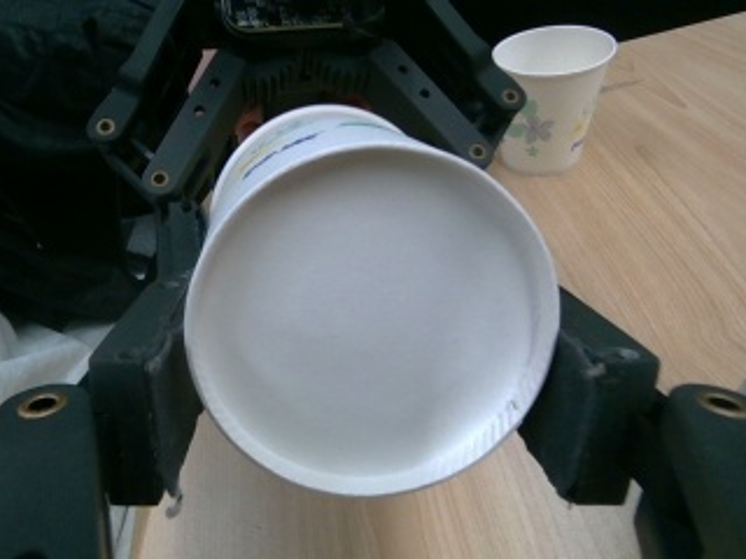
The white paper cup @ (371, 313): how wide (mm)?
It measures about 55 millimeters.

